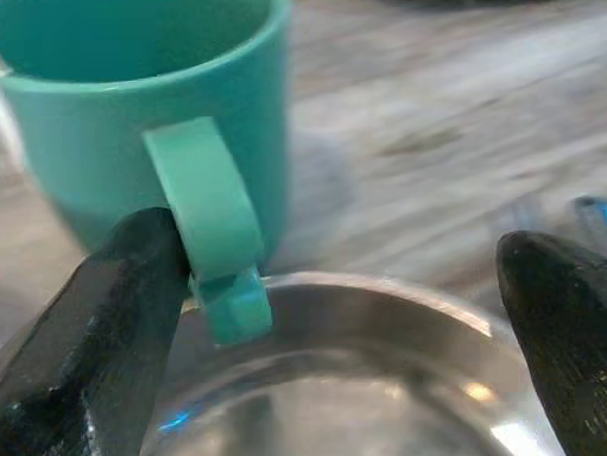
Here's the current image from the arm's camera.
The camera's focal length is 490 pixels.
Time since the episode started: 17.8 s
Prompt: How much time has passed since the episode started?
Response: 17.8 seconds have passed since the episode started.

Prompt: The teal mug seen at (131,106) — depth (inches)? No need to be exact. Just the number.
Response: 4

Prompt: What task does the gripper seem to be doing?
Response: Handling a mug by its handle

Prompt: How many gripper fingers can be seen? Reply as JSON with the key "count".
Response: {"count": 2}

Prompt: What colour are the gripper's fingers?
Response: Black

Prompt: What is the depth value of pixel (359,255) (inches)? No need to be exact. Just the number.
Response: 7

